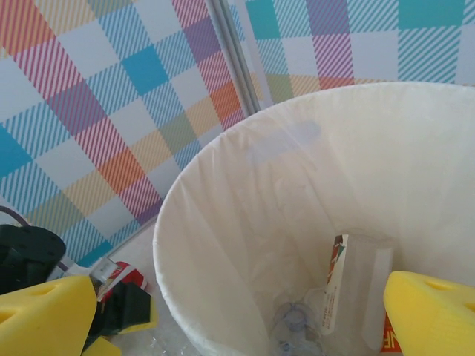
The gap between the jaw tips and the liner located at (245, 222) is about 23.4cm.
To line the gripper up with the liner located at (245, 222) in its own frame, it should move 1.0cm right and 11.5cm down.
